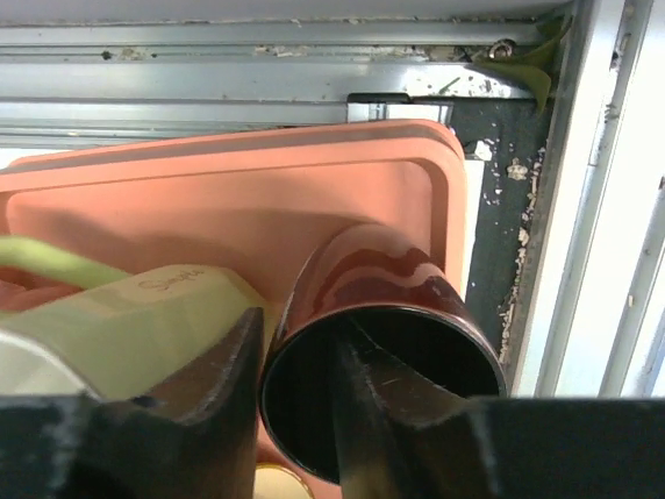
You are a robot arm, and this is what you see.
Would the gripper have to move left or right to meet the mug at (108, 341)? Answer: I'd say left.
